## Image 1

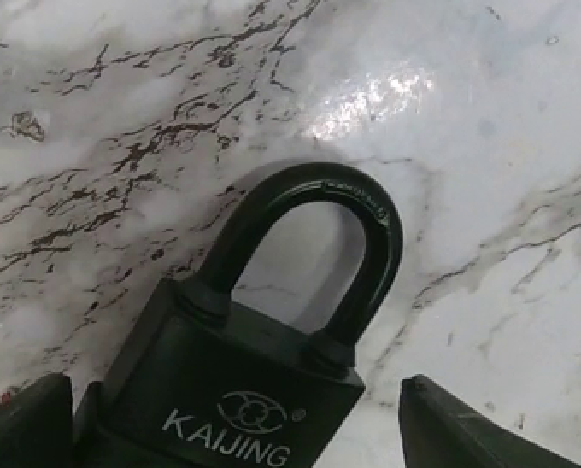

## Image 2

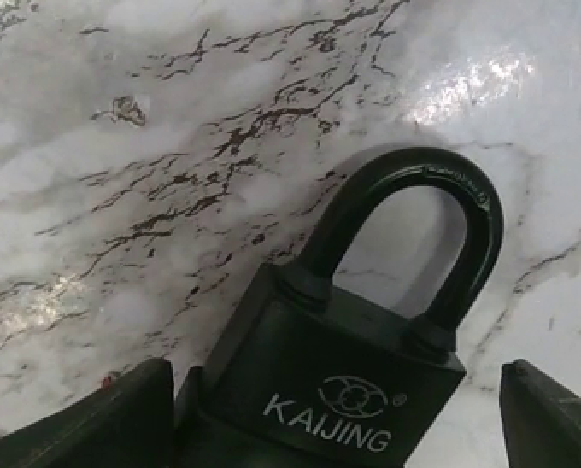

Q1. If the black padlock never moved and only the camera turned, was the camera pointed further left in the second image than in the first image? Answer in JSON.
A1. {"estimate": "yes"}

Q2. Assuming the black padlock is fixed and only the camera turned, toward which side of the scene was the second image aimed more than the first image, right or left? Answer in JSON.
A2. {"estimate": "left"}

